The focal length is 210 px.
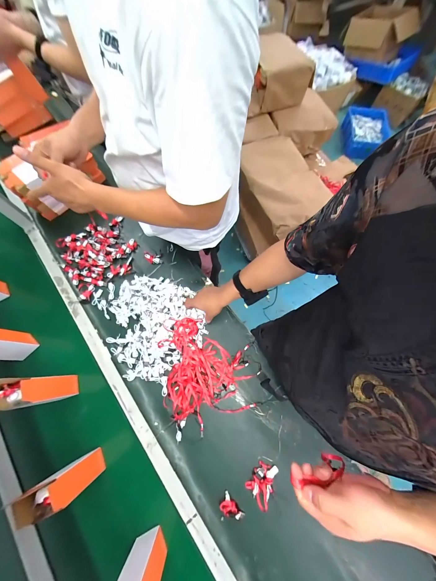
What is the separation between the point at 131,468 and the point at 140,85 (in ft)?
3.099

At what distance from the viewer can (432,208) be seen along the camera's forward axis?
0.172 m

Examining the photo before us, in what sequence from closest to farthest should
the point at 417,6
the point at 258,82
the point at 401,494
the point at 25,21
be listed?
the point at 401,494 → the point at 25,21 → the point at 258,82 → the point at 417,6

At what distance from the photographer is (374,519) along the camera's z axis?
0.268 m

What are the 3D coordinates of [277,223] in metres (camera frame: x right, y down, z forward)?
(0.287, -0.320, 1.014)

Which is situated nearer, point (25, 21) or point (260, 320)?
point (25, 21)

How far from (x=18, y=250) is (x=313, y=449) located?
1.374m

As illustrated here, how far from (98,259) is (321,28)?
260.7 cm

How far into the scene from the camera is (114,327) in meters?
0.697

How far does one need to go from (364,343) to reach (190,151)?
358 millimetres

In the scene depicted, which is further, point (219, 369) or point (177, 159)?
point (219, 369)

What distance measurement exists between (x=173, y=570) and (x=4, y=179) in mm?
1217

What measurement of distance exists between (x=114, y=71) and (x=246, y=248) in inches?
43.80

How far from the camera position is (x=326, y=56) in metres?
1.378

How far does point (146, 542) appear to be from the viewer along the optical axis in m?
0.507

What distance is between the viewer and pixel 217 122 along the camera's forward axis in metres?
0.272

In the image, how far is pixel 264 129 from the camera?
45.73 inches

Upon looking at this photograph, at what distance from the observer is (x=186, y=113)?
28.1 cm

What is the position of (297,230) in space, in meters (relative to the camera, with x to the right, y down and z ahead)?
(0.141, -0.107, 0.374)

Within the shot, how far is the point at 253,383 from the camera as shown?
64.7cm

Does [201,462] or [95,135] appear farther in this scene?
[201,462]

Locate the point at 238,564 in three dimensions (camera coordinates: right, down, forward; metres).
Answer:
(0.049, 0.668, 0.514)

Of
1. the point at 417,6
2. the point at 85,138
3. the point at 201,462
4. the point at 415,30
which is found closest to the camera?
the point at 85,138
